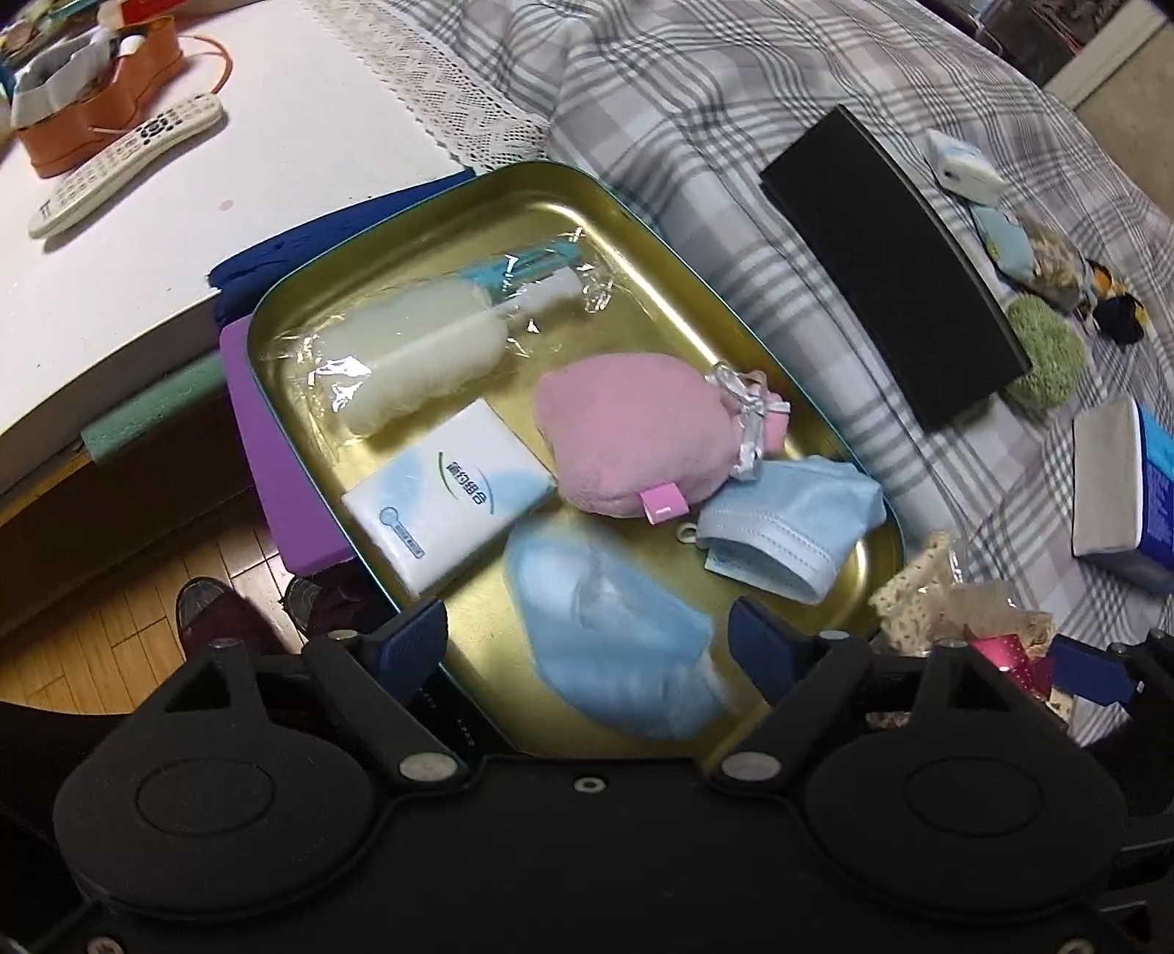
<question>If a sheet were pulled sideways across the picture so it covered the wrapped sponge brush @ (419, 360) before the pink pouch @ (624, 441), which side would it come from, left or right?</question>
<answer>Left.</answer>
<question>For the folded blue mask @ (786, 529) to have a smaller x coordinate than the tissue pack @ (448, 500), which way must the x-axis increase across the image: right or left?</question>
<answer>Left.</answer>
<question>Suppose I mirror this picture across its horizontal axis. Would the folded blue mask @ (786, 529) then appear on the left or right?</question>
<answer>Right.</answer>
